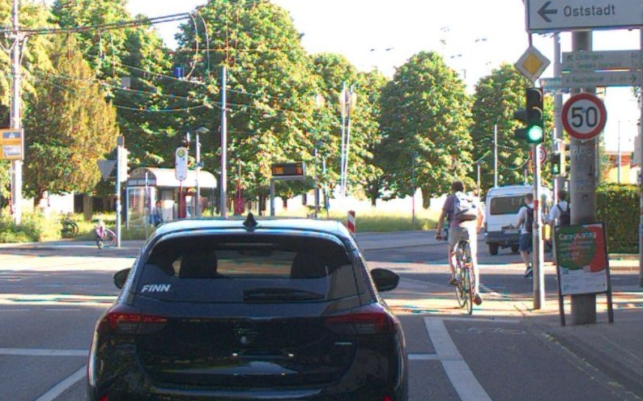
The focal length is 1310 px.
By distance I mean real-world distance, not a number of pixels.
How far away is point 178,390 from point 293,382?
22.3 inches

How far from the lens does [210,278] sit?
260 inches

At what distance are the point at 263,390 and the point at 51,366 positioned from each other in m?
6.52

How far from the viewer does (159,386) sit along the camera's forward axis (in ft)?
21.1

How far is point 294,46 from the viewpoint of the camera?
7577 cm

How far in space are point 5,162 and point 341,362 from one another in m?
56.4

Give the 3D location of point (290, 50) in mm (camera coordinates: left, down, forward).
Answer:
(1827, -8305, 75780)

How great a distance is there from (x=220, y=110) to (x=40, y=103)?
1371 cm

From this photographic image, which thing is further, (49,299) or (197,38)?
(197,38)

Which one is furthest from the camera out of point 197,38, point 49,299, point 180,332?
point 197,38

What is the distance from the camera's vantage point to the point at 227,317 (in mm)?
6443

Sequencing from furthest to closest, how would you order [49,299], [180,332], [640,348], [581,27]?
[49,299]
[581,27]
[640,348]
[180,332]

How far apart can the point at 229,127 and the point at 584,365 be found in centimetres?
6274

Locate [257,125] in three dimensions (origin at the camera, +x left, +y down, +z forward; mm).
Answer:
(3666, -4118, 75537)

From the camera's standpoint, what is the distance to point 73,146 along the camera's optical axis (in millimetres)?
62306

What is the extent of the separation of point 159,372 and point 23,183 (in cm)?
4988

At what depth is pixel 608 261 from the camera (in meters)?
34.9

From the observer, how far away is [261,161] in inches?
2978

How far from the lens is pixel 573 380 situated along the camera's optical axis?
1162 cm

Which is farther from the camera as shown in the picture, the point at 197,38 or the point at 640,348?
the point at 197,38

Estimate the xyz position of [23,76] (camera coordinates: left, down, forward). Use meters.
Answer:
(13.68, -5.46, 60.02)

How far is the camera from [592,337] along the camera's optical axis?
14396 mm
